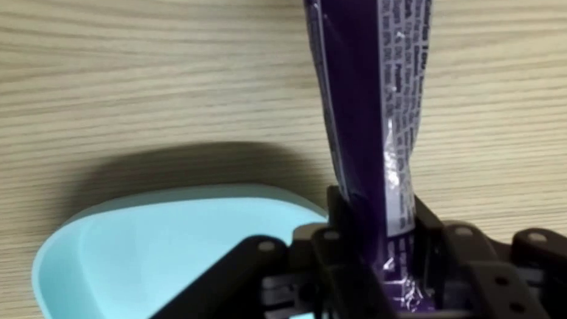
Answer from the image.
Tell me the distance from the camera to the bar near 359,75. Reply in plain English.
Answer:
It's roughly 4.6in from the lens.
How far into the scene is the spot at 162,156, counting from the camera? Reply in plain English.
Answer:
9.5in, roughly.
Give me the depth of the spot at 250,94. Reply in plain English.
Answer:
Somewhere near 8.8in.
How much distance separates the camera from the spot at 149,286? Reply in plain English.
Answer:
Close to 11.3in.
Would the spot at 369,103 be farther from the viewpoint than the spot at 36,91? (Y/N)
Answer:
N
Camera distance of the spot at 290,7? Reply in plain English.
Answer:
Maybe 8.0in.
How far is the spot at 149,286 away from the bar near 359,75? Reply in plain English.
Answer:
That's roughly 8.9in.
How much distance separates the camera from the spot at 173,255? Reply in plain English.
Answer:
That's 10.7in.
